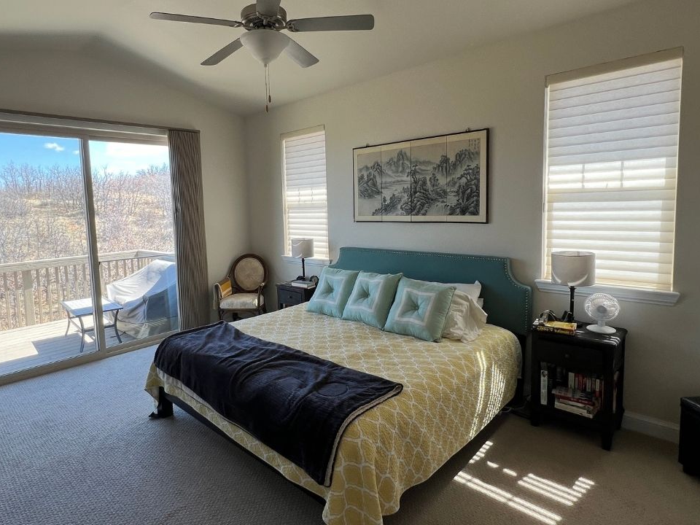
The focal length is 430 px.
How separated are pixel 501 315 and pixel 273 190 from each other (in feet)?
10.8

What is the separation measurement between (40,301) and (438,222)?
12.8 feet

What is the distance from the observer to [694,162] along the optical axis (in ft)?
8.55

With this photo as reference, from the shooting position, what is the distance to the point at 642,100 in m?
2.77

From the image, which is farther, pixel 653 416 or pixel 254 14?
pixel 653 416

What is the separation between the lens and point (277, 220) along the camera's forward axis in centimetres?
550

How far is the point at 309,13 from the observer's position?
10.6ft

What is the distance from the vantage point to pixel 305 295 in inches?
185

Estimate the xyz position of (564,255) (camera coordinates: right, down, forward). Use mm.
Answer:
(1414, -45, 2835)

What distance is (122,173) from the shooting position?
15.6 ft

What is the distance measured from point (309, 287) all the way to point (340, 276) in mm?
842

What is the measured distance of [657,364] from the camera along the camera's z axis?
112 inches

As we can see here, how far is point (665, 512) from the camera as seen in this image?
2.17m

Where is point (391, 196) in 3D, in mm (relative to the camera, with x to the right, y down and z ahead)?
(402, -641, 4201)

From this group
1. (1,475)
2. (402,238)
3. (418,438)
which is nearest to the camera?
(418,438)

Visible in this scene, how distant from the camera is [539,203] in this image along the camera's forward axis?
10.6 ft

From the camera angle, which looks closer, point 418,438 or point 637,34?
point 418,438

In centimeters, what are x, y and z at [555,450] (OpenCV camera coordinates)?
(132, 121, 275)

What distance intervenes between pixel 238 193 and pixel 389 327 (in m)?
3.35

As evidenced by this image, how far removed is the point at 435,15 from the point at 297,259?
3.08 metres

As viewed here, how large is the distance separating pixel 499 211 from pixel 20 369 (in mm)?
4640

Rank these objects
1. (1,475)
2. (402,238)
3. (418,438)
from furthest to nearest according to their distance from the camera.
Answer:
(402,238) → (1,475) → (418,438)

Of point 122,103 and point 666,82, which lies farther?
point 122,103
